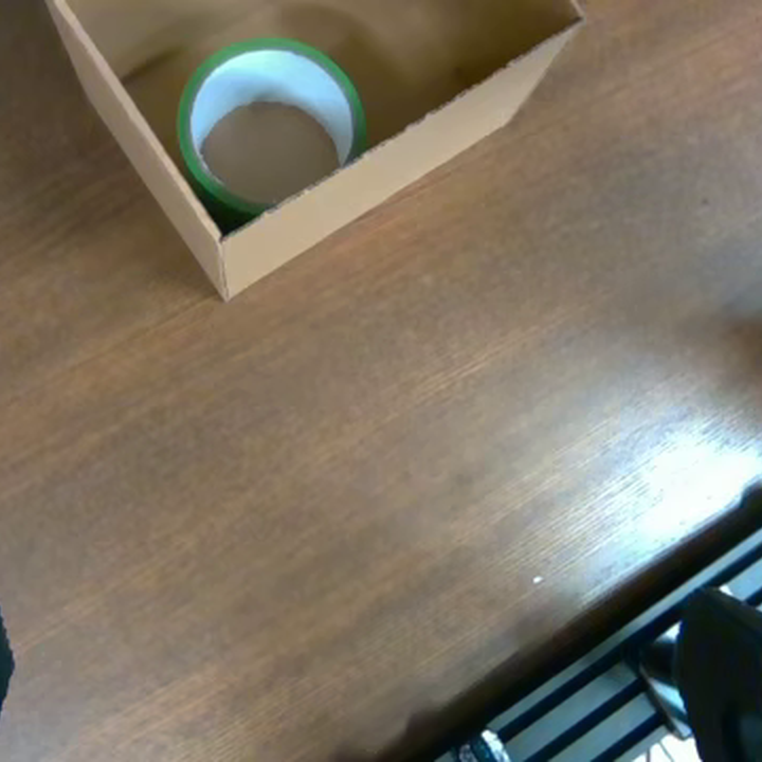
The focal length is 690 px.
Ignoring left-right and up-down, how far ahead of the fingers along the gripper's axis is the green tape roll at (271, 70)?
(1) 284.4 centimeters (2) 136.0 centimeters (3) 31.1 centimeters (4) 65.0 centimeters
(3) 31.1 centimeters

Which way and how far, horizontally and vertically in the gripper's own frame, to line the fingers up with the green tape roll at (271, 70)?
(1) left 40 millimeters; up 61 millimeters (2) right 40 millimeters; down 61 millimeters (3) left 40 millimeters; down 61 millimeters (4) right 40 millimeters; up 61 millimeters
(1) left 40 millimeters; up 61 millimeters

